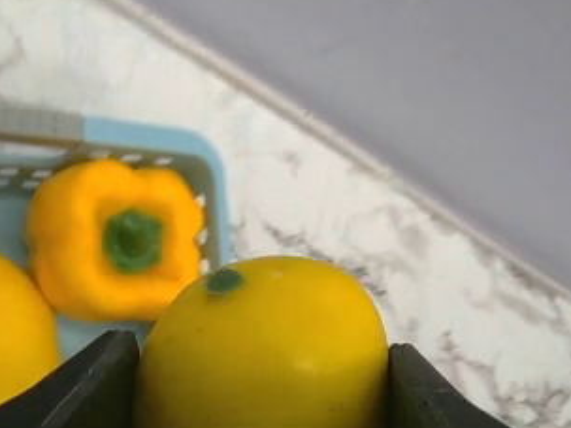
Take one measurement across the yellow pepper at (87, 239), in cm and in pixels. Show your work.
Physical size ≈ 7.2 cm
Edges: (25, 239), (196, 239)
Size in the image = 196 − 25 = 171 px
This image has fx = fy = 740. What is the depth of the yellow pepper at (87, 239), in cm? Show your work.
Depth = focal length × physical size ÷ size in the image = 740 × 7.2 ÷ 171 = 31.2 cm
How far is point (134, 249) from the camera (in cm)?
30.8
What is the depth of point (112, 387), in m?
0.125
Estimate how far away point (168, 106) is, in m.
0.419
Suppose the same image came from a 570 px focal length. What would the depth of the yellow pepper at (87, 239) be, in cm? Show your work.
Depth = focal length × physical size ÷ size in the image = 570 × 7.2 ÷ 171 = 24.0 cm
